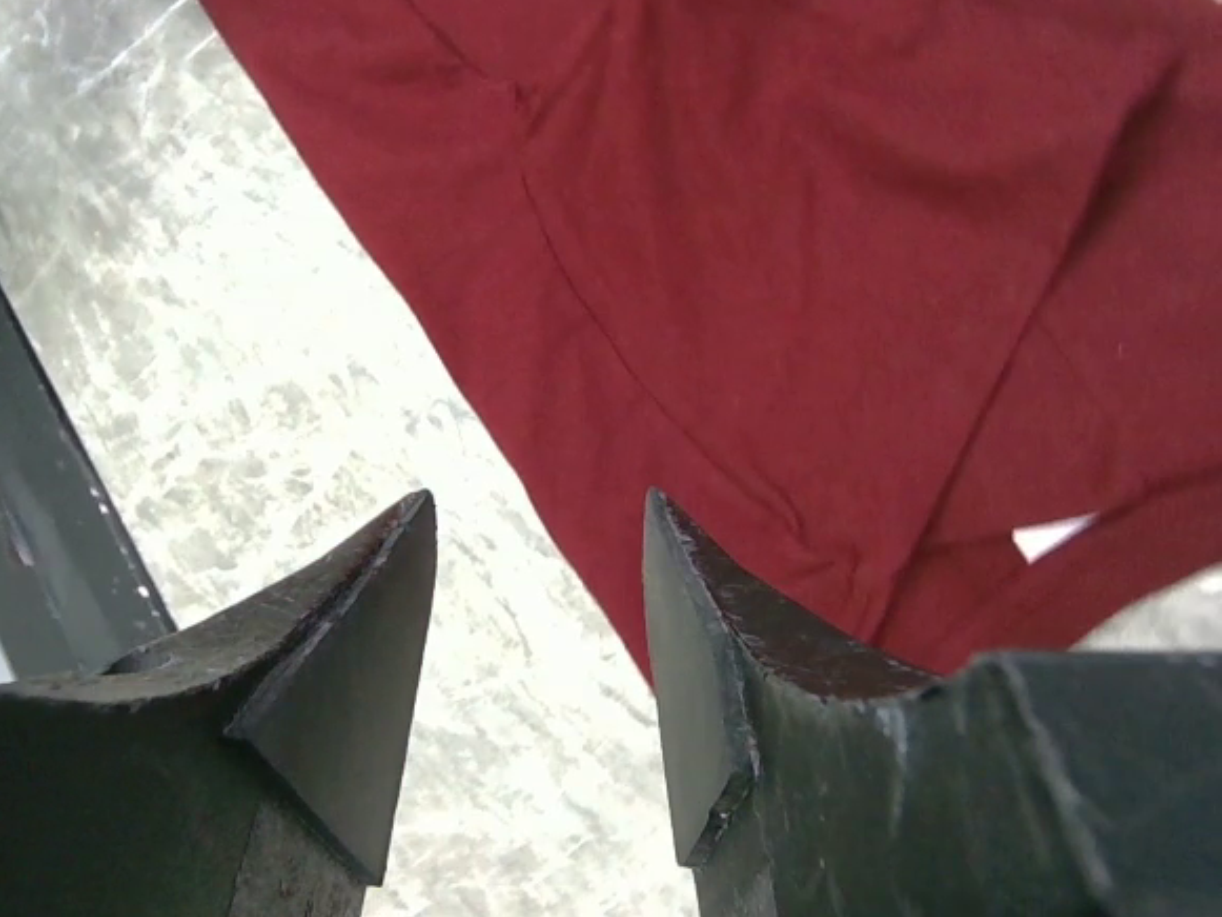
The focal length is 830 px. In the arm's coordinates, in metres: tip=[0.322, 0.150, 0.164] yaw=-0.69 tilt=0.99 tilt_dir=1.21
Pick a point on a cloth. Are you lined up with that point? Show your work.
Cloth: pixel (808, 226)
Spot straight below the gripper: (745, 484)
Offset right in the picture ~ 0.023 m
Offset up in the picture ~ 0.085 m
Picture right, in the arm's axes = (cos(yaw), sin(yaw)) = (cos(-0.69), sin(-0.69)) = (0.771, -0.637)
Picture up, in the arm's axes = (-sin(yaw), cos(yaw)) = (0.637, 0.771)
Move = offset right * picture right + offset up * picture up = 0.023 * (0.771, -0.637) + 0.085 * (0.637, 0.771) = (0.072, 0.051) m
New position = tip + move = (0.322, 0.150) + (0.072, 0.051) = (0.394, 0.201) m
Distance to move = sqrt(0.072**2 + 0.051**2) = 0.088 m
Lined up (within 0.02 m)? 0.088 >= 0.02, so no
